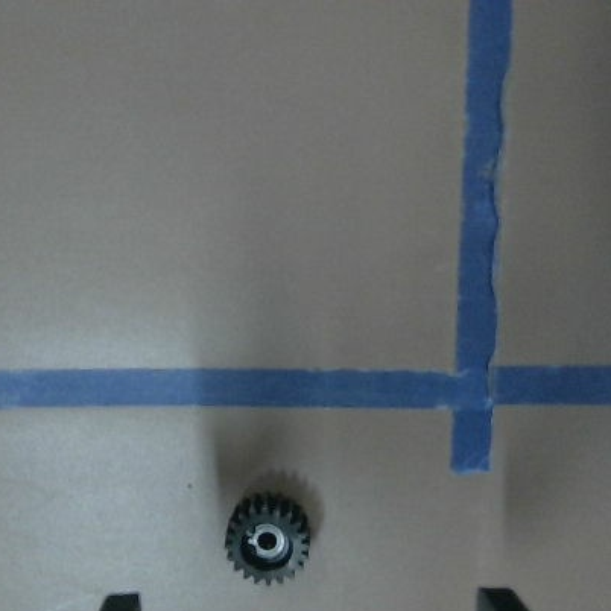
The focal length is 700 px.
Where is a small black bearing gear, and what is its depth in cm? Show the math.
Position in the image: (269, 538)
Endpoints: (267, 493), (267, 582)
Span in pixels = 582 - 493 = 89 px
Real span ~ 2.2 cm
Depth = focal length * real span / span in pixels = 700 * 2.2 / 89 = 17.3 cm
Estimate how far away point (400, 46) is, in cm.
16.4
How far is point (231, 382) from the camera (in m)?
0.181
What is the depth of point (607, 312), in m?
0.171
